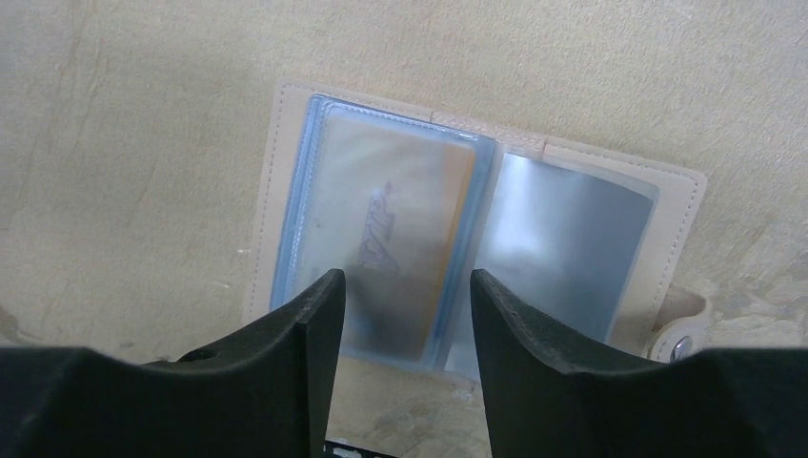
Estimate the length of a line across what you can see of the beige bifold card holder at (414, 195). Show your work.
Real size: about 18.3 cm
Edge pixels: (258, 202), (708, 303)
Size in the image = sqrt((708 - 258)^2 + (303 - 202)^2) = 461 px
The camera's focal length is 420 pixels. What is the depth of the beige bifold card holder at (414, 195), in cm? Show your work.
Depth = focal length * real size / size in the image = 420 * 18.3 / 461 = 16.7 cm
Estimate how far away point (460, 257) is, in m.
0.16
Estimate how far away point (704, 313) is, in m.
0.16
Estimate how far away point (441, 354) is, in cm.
17.4
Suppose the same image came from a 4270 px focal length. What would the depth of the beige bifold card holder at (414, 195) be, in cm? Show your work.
Depth = focal length * real size / size in the image = 4270 * 18.3 / 461 = 169.5 cm
